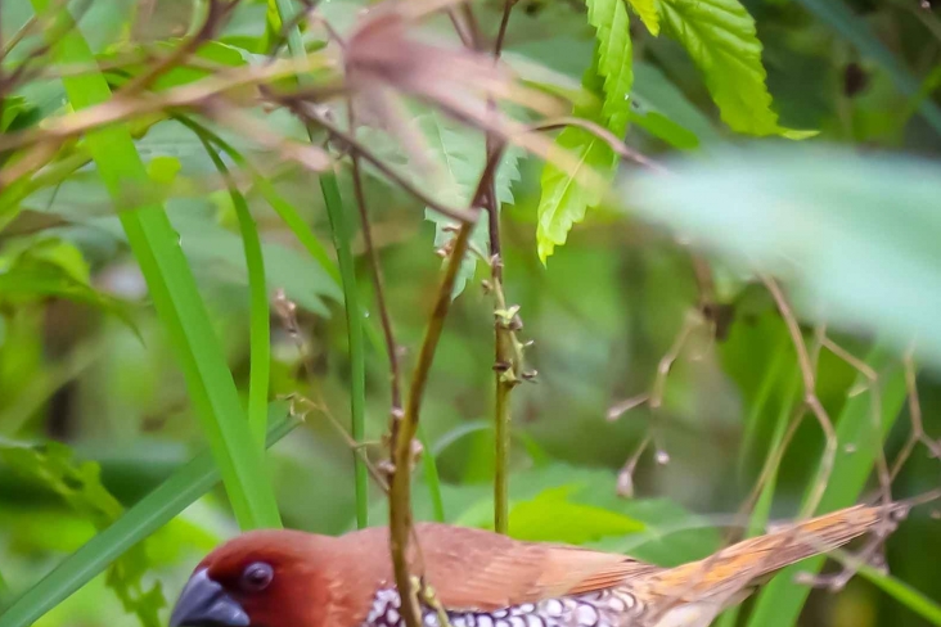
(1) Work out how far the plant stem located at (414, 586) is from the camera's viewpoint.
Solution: 272 millimetres
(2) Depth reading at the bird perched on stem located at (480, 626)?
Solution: 327 millimetres
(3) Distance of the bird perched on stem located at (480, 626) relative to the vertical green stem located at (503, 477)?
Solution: 31 millimetres
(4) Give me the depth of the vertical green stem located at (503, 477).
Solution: 307 millimetres
